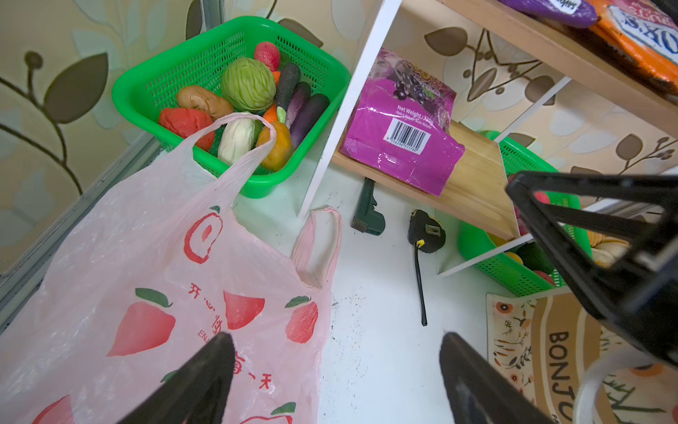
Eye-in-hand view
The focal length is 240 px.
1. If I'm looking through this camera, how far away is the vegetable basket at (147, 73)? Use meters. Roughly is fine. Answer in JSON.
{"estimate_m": 0.35}
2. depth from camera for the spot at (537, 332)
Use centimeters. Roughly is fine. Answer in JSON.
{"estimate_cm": 36}
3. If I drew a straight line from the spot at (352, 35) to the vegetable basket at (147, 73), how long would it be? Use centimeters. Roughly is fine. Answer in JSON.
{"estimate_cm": 39}
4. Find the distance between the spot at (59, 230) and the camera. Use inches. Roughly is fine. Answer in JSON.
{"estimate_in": 13}
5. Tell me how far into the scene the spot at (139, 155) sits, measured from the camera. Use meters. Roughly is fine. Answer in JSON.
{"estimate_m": 0.43}
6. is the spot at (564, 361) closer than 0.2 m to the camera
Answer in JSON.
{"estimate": false}
